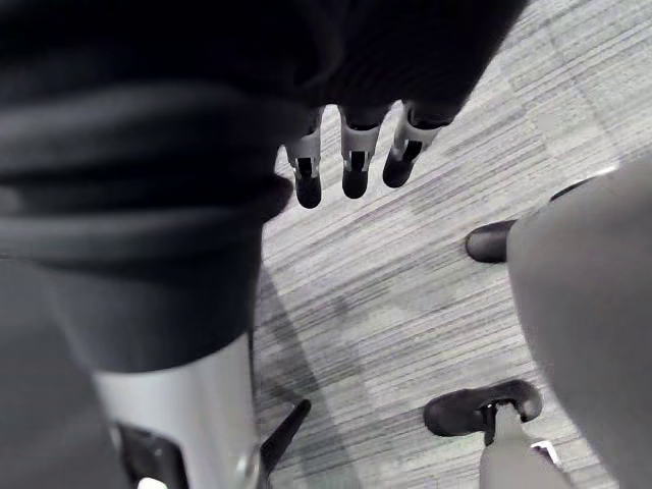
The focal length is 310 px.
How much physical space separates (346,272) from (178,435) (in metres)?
0.564

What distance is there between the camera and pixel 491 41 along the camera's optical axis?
0.068 metres

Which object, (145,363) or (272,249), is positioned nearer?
(145,363)

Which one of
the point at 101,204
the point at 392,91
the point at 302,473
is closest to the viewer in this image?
the point at 101,204

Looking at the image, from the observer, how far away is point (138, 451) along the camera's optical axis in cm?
6.9

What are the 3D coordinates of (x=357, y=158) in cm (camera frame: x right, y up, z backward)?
(2.0, 5.1, -15.8)

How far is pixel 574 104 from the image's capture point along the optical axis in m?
0.507

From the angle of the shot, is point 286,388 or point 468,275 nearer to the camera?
point 468,275

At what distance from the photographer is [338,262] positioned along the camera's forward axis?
0.630 meters

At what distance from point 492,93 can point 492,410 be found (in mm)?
528

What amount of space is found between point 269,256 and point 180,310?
24.35 inches

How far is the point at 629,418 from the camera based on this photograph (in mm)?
152

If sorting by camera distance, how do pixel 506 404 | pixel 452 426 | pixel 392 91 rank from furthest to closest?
pixel 452 426
pixel 506 404
pixel 392 91

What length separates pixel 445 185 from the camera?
1.865 feet

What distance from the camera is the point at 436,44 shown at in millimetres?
65

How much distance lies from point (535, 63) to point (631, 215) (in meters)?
0.513

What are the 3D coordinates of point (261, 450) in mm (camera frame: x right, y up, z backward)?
(-87, -301, -479)

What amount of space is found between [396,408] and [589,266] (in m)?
0.497

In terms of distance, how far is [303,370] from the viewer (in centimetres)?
64.2

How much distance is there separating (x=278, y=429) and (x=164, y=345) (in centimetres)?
55.1

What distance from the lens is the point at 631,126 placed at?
0.483 m

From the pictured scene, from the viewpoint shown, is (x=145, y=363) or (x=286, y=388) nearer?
(x=145, y=363)

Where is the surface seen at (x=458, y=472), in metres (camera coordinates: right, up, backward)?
(0.255, -0.387, -0.553)
